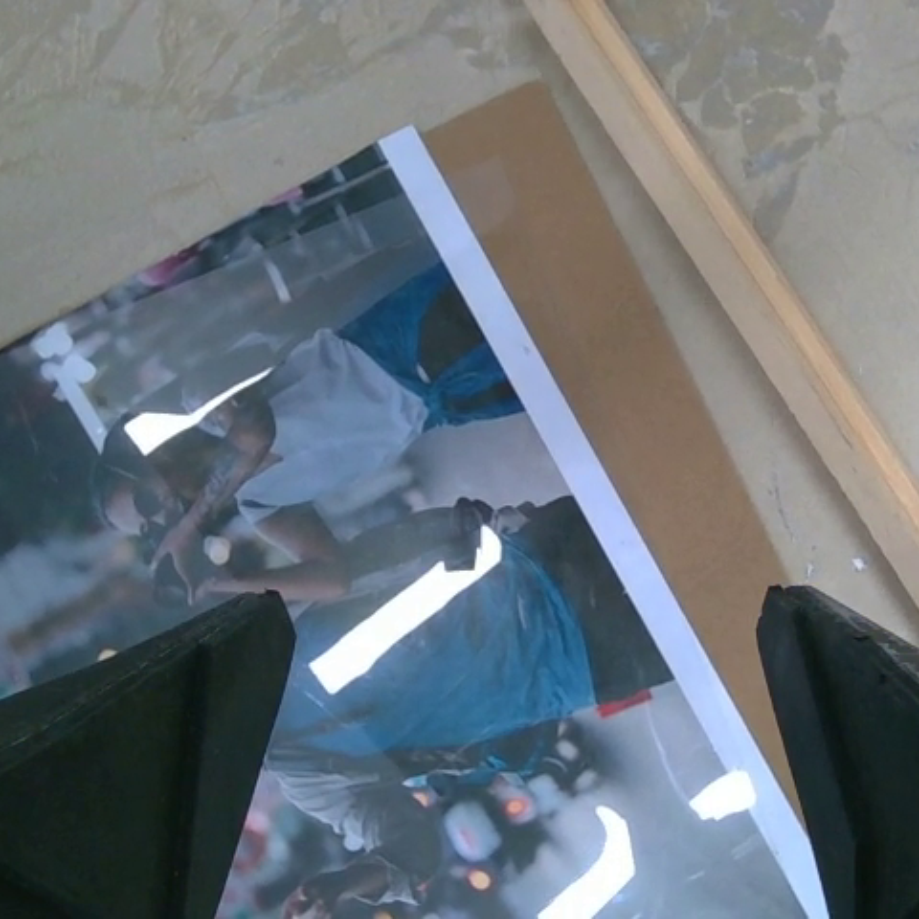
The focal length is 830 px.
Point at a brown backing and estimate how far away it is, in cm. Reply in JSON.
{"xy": [538, 215], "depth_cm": 33.8}
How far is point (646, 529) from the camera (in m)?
0.34
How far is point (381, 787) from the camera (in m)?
0.34
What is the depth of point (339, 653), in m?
0.34
